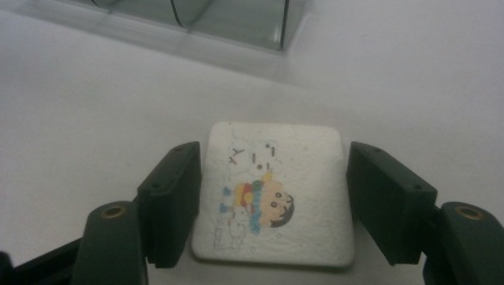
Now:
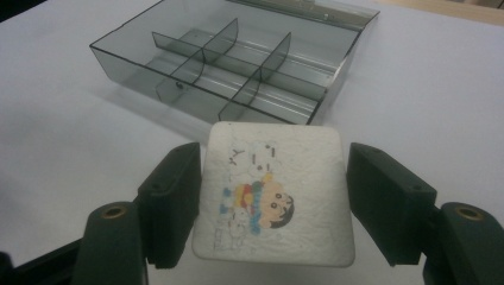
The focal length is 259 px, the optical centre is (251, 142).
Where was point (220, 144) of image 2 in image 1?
moved
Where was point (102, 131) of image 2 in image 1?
[15, 48]
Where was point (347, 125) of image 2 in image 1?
[334, 12]
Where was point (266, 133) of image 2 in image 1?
moved
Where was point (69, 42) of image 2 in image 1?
out of view
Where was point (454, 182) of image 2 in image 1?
[463, 57]
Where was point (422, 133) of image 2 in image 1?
[420, 13]
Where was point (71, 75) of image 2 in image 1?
out of view
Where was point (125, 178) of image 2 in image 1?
[55, 98]
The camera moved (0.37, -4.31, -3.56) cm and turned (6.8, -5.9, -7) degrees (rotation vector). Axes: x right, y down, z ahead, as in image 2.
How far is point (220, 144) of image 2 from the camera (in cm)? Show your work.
Match in image 1: it moved, so can't triangulate
Depth by eye ≈ 9.5 cm
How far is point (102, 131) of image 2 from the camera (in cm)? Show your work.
Match in image 1: (15, 48)
Lens distortion: small
Corrected for the turn = (15, 48) rotated by (-6.8, 5.9, 7) degrees = (77, 64)
Disparity in y = 64 − 131 = -67 px
Pixels from centre = 64 − 142 = -78 px
Depth = (focal length × move down − pixels from centre × move ahead) ÷ disparity = (259 × (-4.31) − (-78) × (-3.56)) ÷ (-67) = (-1116.29 − 277.68) ÷ (-67) = -1393.97 ÷ (-67) = 20.8 cm
